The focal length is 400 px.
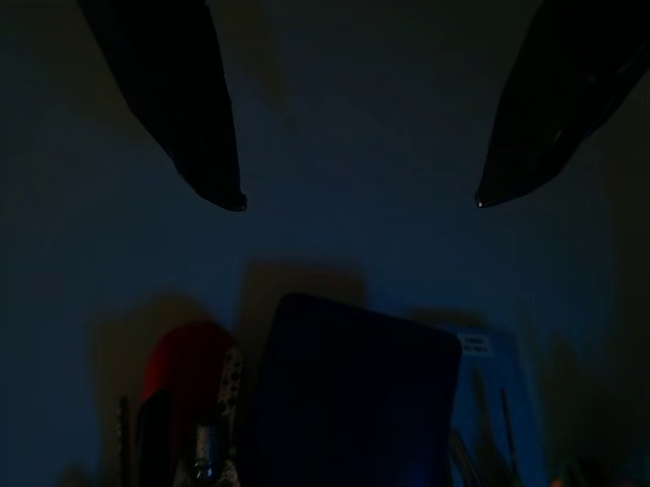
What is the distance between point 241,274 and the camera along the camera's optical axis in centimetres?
16.6

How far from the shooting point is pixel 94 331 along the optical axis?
0.135m

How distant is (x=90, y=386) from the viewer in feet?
0.424

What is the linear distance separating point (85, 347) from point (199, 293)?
0.041m

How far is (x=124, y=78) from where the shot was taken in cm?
6.7

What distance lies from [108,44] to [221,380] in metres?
0.096

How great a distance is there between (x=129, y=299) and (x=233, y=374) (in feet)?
0.160

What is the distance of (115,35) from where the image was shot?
2.39 inches

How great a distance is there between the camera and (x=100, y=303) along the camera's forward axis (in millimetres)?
139

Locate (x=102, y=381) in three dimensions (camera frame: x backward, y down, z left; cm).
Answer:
(-13.1, 4.3, 7.3)

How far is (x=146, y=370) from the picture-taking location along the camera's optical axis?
128 mm

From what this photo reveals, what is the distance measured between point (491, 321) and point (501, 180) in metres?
0.149

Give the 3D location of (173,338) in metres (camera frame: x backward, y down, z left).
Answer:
(-0.135, 0.029, 0.051)

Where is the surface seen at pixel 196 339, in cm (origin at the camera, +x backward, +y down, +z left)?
(-13.5, 3.0, 4.3)

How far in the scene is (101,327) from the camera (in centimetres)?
13.6

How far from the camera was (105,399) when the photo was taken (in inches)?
5.10
